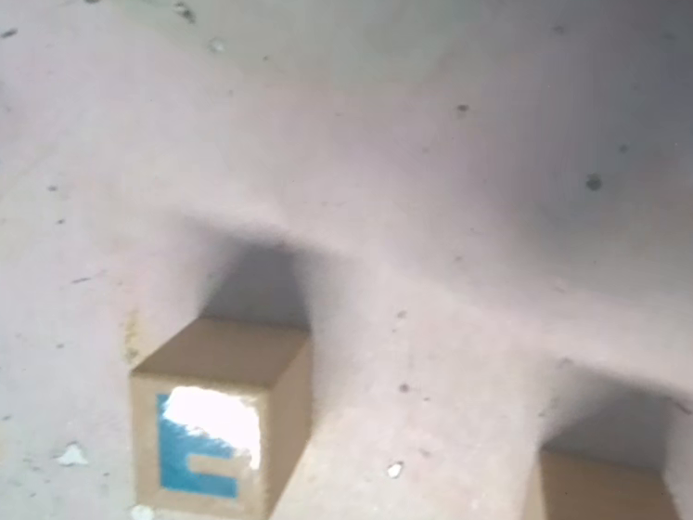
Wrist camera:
Camera-to-pixel (321, 181) range?

about 5.4 in

Camera-to-pixel (52, 352) range?

about 6.5 in

Camera-to-pixel (303, 372) range?

about 5.6 in

Camera-to-pixel (672, 505) range?

about 5.1 in

Camera-to-pixel (83, 423) range?

about 6.6 in

Camera-to-pixel (257, 182) range?

about 5.6 in

